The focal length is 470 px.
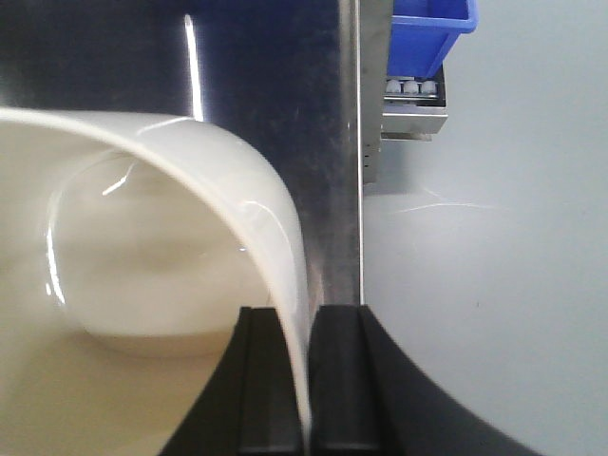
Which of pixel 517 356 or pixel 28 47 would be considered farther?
pixel 517 356

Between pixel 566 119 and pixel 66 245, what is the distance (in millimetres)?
1240

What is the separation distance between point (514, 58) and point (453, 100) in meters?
0.183

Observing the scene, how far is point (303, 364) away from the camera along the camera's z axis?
0.298 feet

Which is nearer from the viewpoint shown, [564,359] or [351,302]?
[351,302]

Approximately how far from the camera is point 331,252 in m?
0.288

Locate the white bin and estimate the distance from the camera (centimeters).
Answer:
(142, 247), 18.0 centimeters

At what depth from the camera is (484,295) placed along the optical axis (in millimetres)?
1029

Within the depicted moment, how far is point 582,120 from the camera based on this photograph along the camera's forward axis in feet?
3.619

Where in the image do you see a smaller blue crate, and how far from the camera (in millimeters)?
(427, 28), 859 millimeters

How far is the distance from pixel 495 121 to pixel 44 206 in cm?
111.0

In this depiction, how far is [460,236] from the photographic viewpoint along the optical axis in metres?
1.085

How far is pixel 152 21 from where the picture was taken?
34.1cm

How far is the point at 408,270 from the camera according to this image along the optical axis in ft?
3.400

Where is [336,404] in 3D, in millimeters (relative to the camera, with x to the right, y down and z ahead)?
(6, 34, 83)

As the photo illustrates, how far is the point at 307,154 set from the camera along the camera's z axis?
0.310 meters

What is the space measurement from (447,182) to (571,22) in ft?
1.704

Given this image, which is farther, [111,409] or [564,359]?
[564,359]

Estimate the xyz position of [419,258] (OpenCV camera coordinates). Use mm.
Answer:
(257, 103, 1046)
